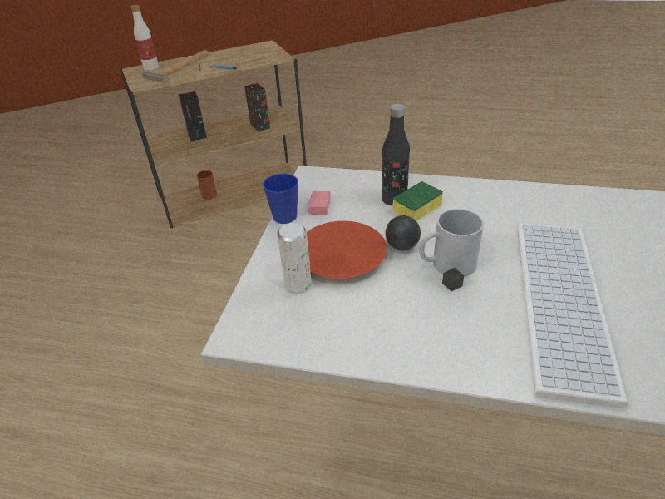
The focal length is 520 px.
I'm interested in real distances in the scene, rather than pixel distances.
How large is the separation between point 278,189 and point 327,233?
0.539 feet

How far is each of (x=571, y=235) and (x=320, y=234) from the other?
0.523 metres

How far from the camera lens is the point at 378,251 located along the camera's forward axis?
1.072m

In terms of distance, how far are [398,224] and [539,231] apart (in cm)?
30.4

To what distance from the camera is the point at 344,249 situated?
110.0cm

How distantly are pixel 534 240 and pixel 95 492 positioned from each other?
127.7cm

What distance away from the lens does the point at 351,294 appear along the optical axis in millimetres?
999

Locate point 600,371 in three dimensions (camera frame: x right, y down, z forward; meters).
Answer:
(0.419, 0.190, 0.817)

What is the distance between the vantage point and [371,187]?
128.5 centimetres

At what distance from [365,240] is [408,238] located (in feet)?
0.346

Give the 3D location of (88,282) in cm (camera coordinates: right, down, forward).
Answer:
(-95.3, 12.8, 204.3)

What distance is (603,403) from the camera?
0.787 metres

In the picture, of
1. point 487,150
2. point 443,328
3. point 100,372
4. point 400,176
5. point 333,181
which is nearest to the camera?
point 443,328

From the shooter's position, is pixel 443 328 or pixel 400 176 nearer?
pixel 443 328

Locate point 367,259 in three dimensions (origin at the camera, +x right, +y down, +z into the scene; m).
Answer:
(0.072, 0.020, 1.068)

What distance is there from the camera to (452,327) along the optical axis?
0.924 m

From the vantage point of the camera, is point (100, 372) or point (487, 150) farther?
point (487, 150)

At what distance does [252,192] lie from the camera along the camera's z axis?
2.473m

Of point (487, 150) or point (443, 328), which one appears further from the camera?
point (487, 150)

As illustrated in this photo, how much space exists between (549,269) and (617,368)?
0.237m

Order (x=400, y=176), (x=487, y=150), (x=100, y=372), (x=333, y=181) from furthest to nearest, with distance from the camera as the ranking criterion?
(x=487, y=150), (x=100, y=372), (x=333, y=181), (x=400, y=176)

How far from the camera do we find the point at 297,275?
0.977 meters

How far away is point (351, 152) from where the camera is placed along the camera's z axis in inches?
107.66
